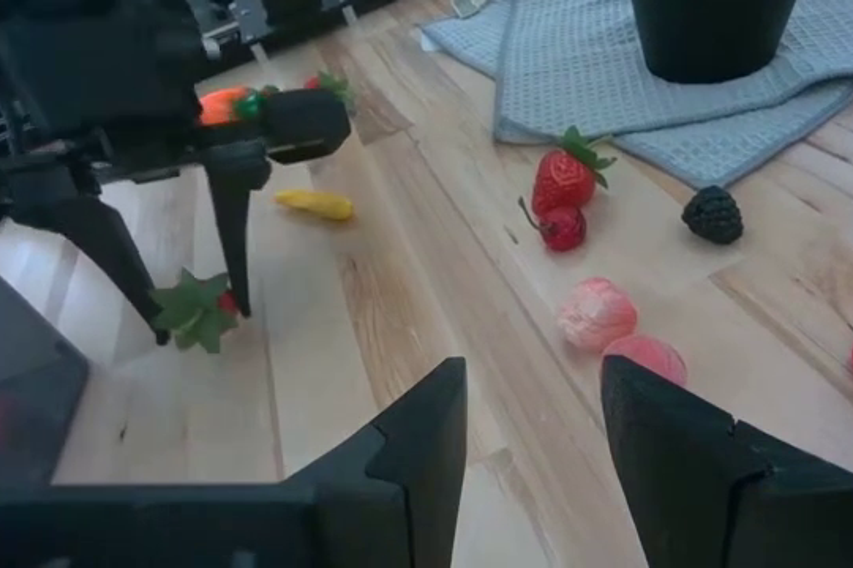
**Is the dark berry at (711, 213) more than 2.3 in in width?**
No.

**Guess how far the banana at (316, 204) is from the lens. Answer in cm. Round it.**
32 cm.

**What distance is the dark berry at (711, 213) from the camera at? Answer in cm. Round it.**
23 cm.

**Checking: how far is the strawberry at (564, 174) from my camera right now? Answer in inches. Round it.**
10 in.

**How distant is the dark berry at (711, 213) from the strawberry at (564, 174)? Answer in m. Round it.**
0.07 m.

